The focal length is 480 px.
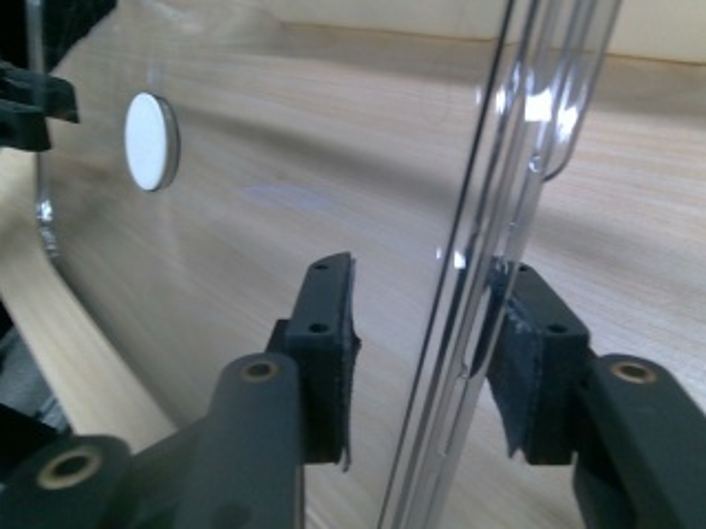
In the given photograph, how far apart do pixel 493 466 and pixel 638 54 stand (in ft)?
0.486

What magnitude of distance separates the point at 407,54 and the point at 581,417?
20.8 cm

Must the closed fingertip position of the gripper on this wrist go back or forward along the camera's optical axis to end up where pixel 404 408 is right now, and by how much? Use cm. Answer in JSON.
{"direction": "forward", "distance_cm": 3.7}

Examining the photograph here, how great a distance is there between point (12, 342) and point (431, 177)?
5.815 ft

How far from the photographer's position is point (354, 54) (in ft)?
0.845

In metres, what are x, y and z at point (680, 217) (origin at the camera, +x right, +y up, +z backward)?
(0.097, 0.014, -0.137)

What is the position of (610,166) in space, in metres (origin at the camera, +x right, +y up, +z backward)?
(0.086, 0.033, -0.155)

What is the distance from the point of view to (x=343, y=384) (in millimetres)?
75

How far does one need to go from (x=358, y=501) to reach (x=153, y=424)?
0.344 feet

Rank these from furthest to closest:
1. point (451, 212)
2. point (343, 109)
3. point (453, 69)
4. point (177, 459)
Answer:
point (343, 109) → point (453, 69) → point (451, 212) → point (177, 459)

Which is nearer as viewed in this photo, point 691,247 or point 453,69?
point 691,247

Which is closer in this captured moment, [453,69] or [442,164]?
[442,164]

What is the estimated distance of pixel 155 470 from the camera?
0.204ft

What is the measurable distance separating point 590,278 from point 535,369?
8.2 centimetres

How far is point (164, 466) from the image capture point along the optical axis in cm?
6.3

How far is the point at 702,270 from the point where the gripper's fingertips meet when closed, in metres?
0.084

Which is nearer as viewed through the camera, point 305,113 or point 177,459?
point 177,459

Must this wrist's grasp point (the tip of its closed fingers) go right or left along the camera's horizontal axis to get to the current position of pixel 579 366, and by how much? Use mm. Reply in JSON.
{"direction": "right", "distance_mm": 21}

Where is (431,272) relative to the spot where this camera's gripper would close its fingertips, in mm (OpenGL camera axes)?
(15, 4, -61)

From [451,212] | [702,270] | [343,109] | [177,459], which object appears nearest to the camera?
[177,459]

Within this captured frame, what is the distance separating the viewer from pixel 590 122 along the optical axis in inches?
6.57

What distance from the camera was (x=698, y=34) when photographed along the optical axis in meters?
0.144

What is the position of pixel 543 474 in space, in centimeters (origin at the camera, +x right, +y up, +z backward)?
(5.0, -5.5, -12.3)

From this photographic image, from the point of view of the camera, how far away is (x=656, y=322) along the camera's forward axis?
127 mm

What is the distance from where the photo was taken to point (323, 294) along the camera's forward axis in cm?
8.8

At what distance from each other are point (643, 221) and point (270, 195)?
0.535 ft

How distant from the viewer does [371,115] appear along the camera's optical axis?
226 millimetres
